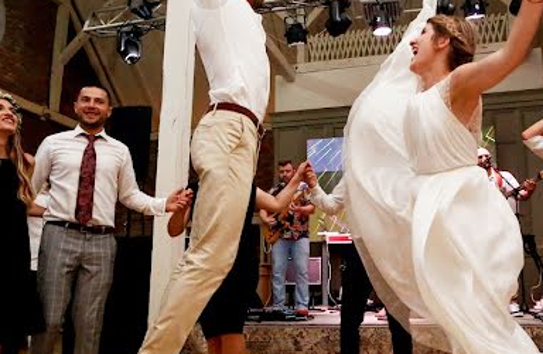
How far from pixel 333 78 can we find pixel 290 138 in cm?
139

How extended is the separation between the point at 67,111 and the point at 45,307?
904 cm

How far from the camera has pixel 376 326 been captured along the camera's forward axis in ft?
14.3

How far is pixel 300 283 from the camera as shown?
6.21 m

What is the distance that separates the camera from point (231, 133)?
2.03 m

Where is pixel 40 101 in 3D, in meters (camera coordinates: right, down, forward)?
(-4.03, -1.37, 10.45)

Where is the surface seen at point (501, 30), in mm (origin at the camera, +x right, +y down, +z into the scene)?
(4228, -2673, 9211)

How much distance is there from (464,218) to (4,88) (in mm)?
9624

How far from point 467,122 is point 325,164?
8.24 meters

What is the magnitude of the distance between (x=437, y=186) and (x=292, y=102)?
886 cm

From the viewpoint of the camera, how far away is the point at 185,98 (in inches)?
196

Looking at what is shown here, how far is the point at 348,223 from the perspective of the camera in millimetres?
1952

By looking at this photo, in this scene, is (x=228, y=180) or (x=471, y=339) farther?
(x=228, y=180)

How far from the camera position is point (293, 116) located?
10205mm

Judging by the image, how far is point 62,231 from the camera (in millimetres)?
2589

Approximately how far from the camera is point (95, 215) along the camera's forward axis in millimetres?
2615

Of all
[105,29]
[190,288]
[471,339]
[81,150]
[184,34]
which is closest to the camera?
[471,339]

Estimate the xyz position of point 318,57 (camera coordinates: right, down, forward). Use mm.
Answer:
(1004, -2337, 10440)

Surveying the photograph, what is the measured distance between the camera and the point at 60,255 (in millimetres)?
2558

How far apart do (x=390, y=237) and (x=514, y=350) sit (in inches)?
20.6

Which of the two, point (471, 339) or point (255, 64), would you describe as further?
point (255, 64)

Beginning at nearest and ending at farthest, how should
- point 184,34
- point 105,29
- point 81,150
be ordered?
point 81,150 → point 184,34 → point 105,29

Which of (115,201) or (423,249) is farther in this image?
(115,201)
